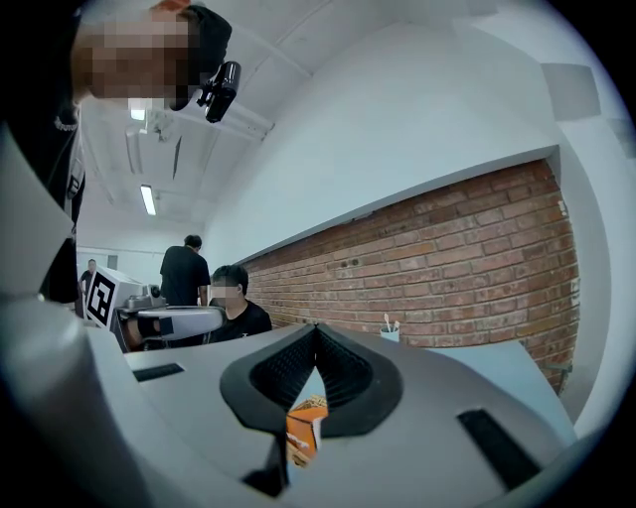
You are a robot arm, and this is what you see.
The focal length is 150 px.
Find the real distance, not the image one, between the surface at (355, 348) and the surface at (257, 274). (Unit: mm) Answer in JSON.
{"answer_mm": 1629}

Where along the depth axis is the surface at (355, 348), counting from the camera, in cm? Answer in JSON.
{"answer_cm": 6.8}

